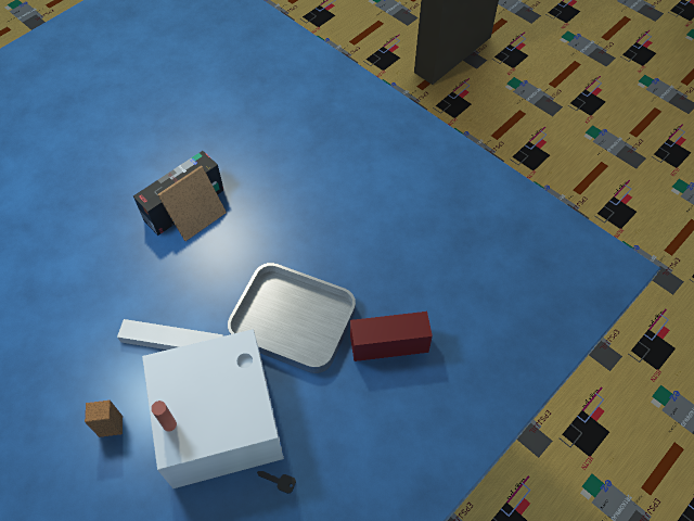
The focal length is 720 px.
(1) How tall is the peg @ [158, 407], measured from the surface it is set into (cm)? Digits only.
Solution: 5.1
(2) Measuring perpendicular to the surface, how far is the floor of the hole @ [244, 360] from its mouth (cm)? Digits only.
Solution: 0.9
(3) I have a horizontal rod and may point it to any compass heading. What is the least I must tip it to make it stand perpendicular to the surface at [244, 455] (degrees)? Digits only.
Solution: 0
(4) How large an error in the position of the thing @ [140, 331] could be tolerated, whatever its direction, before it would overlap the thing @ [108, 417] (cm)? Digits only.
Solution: 9.1
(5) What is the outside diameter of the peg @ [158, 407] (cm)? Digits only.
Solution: 1.5
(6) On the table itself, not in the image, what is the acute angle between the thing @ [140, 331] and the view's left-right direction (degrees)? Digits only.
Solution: 10
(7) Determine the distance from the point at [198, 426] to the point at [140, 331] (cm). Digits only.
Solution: 18.3
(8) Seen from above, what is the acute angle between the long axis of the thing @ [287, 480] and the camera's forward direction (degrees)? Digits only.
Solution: 68
